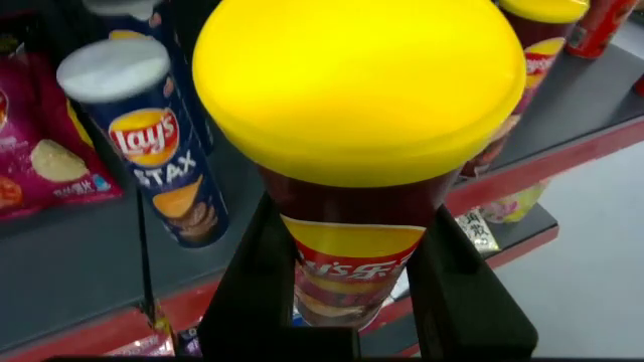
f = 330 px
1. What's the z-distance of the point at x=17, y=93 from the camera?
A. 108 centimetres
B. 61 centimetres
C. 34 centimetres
C
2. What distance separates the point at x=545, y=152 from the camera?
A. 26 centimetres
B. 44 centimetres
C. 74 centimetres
B
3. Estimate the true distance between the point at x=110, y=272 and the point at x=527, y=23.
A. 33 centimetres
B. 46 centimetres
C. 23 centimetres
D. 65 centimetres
B
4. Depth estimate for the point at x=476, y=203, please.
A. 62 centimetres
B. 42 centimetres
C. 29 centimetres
B
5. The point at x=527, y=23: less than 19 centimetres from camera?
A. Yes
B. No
B
